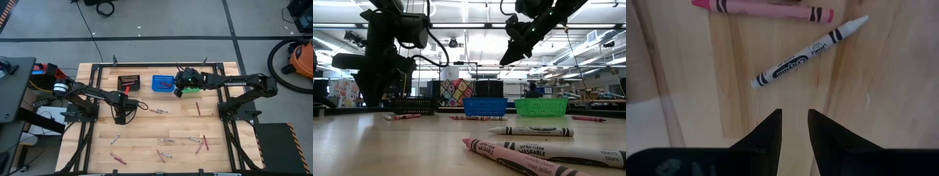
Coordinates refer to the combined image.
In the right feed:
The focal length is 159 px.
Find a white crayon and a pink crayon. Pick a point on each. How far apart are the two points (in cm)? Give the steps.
White crayon: at (808, 52), depth ~ 11.2 cm
Pink crayon: at (765, 8), depth ~ 10.3 cm
Difference across the image ~ 4.0 cm
Depth difference = 11.2 - 10.3 = 0.9 cm
Straight-line distance = sqrt(difference across the image**2 + depth difference**2) = sqrt(4.0**2 + 0.9**2) = 4.1 cm
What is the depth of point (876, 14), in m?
0.104
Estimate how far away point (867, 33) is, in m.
0.109
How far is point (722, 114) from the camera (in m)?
0.146
